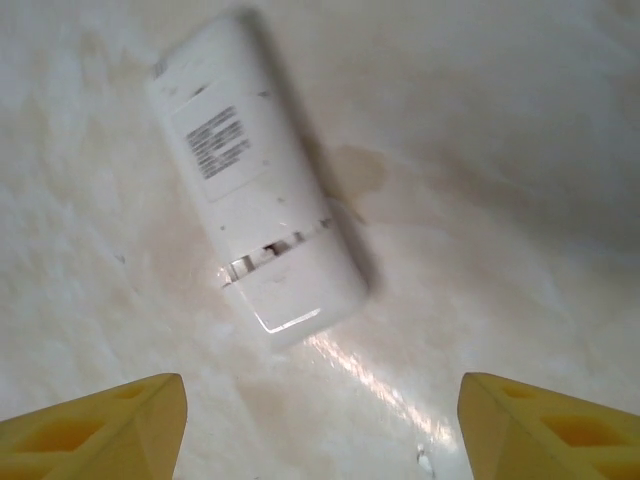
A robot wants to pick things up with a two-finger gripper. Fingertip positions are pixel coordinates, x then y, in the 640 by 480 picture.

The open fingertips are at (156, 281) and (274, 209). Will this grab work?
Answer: No

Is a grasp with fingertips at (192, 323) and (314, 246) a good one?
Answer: No

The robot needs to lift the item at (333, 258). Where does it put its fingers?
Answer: [[192, 215], [332, 142]]

